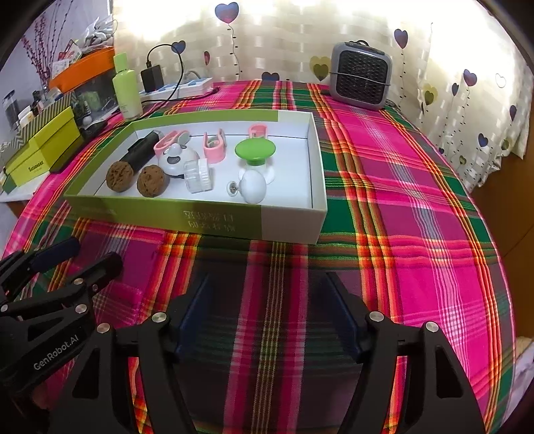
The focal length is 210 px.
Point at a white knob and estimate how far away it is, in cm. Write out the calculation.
Location: (254, 187)
Edges: (238, 185), (266, 185)
Span in the image = 266 − 238 = 28 px
True span ≈ 2.1 cm
Distance from the camera = focal length × true span ÷ span in the image = 210 × 2.1 ÷ 28 = 15.8 cm
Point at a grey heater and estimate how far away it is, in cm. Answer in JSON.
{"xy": [362, 80], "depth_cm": 27.8}
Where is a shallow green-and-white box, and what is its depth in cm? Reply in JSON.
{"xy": [200, 220], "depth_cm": 13.0}
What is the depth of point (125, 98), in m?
0.28
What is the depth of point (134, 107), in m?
0.30
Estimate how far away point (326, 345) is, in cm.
9.8
